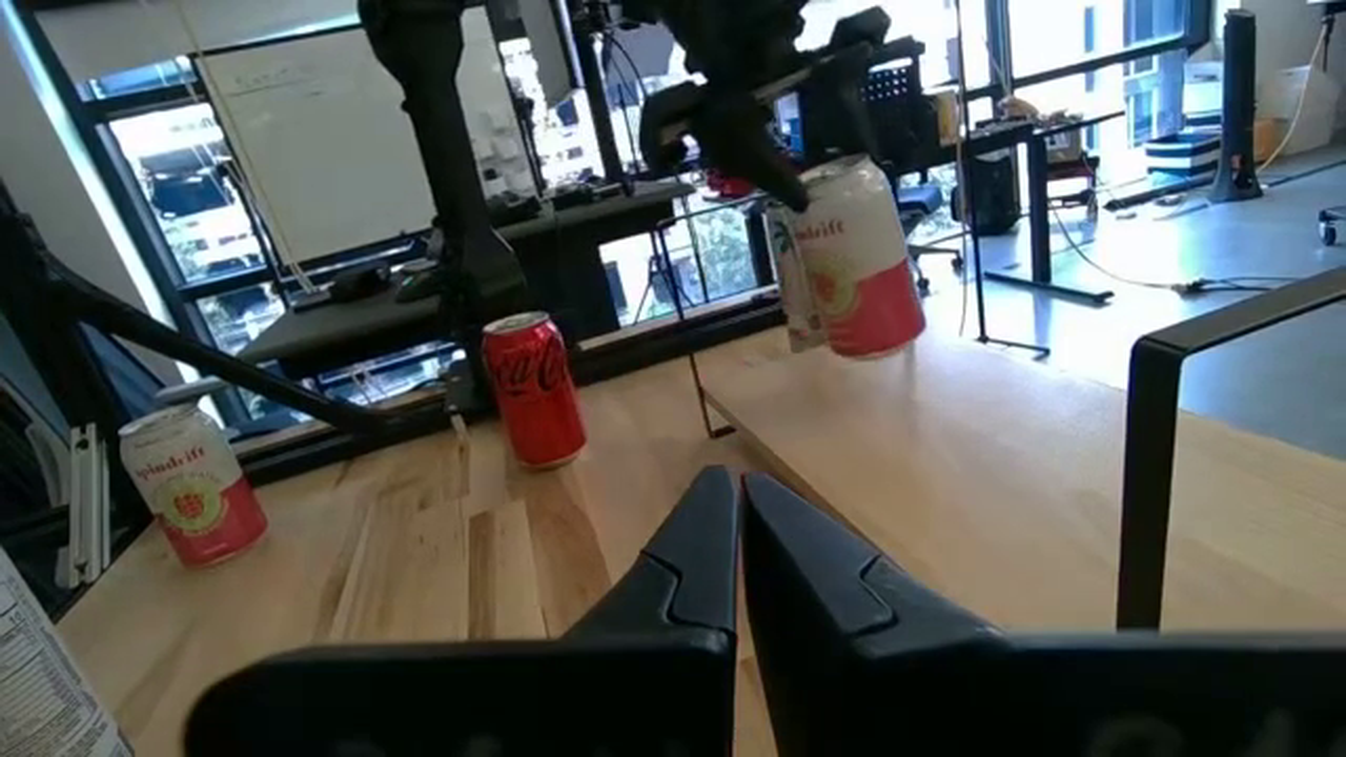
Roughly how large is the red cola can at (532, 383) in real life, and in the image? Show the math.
Real span: about 12.9 cm
Endpoints: (513, 315), (556, 465)
Span in pixels = sqrt((556 - 513)^2 + (465 - 315)^2) = 156 px
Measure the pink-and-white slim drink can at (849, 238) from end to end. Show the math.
Real span: about 13.3 cm
Endpoints: (829, 162), (881, 355)
Span in pixels = sqrt((881 - 829)^2 + (355 - 162)^2) = 200 px
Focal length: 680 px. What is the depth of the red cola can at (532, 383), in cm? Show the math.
Distance from the camera = focal length * real span / span in pixels = 680 * 12.9 / 156 = 56.2 cm
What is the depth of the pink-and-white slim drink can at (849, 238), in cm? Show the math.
Distance from the camera = focal length * real span / span in pixels = 680 * 13.3 / 200 = 45.2 cm
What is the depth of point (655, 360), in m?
0.78
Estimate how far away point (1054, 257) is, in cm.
355.0
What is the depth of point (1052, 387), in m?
0.42
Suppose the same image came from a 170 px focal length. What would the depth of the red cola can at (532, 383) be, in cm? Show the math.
Distance from the camera = focal length * real span / span in pixels = 170 * 12.9 / 156 = 14.1 cm
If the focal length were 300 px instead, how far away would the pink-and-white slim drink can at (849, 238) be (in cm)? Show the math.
Distance from the camera = focal length * real span / span in pixels = 300 * 13.3 / 200 = 19.9 cm
